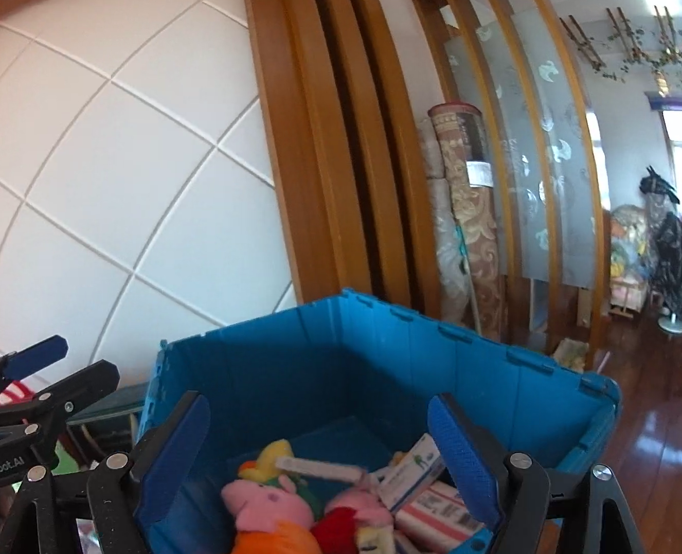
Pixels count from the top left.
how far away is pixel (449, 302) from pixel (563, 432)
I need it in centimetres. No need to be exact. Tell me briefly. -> Around 84 cm.
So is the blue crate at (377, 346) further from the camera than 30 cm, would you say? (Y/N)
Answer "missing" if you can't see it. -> Y
